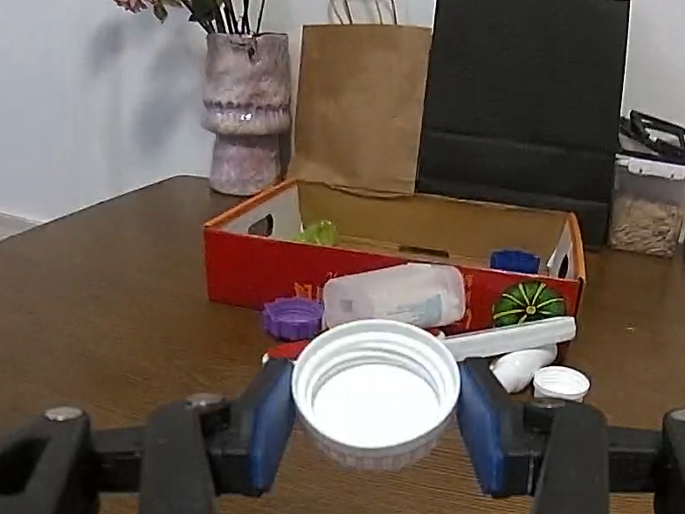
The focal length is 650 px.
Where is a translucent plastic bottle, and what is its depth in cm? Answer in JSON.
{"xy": [397, 295], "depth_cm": 44.3}
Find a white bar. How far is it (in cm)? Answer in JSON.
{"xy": [515, 336], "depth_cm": 46.4}
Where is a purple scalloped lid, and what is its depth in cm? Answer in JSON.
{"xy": [293, 317], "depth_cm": 51.2}
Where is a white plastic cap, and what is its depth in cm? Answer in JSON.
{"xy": [376, 397], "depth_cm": 13.3}
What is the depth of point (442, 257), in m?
0.745
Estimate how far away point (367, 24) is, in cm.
89.5
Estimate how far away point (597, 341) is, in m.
0.546
